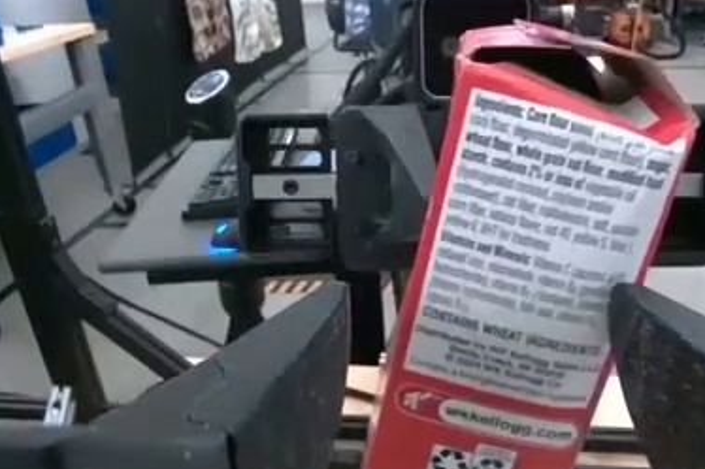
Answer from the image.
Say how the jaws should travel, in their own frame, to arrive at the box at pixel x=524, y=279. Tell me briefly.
Move the gripper 0.7 centimeters right, 0.3 centimeters up and 0.8 centimeters forward.
